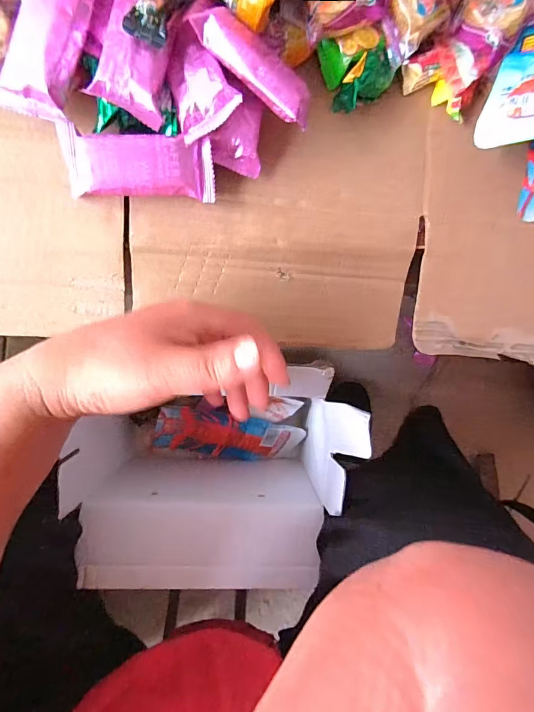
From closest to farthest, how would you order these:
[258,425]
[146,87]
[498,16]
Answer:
[146,87] → [498,16] → [258,425]

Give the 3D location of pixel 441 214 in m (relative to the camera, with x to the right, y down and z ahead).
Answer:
(0.139, -0.112, 0.307)

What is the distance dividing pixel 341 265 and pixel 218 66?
15.6 cm

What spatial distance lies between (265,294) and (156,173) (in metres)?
0.116

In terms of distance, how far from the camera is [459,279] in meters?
0.317

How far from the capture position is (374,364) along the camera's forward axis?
0.736 metres

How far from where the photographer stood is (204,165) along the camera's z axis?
0.266 metres

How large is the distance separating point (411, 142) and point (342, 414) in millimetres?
253

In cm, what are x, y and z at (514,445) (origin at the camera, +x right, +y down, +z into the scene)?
(52.5, 18.9, 81.9)

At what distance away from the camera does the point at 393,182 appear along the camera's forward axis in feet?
0.981

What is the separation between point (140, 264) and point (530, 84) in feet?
0.965

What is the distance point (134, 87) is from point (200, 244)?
0.101m

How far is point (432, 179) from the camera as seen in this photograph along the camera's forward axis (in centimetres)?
30.3

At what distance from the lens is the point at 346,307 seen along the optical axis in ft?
1.062

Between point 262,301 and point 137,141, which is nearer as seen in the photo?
point 137,141

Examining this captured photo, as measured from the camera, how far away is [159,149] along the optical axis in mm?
252

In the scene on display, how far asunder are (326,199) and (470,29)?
0.487 ft

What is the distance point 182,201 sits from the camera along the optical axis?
283mm

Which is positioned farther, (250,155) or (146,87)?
(250,155)

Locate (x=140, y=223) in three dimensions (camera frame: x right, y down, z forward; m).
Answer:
(-0.093, -0.097, 0.282)

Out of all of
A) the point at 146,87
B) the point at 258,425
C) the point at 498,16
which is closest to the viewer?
the point at 146,87

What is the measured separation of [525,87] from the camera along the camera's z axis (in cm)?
25.7

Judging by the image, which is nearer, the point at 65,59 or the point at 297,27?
the point at 65,59
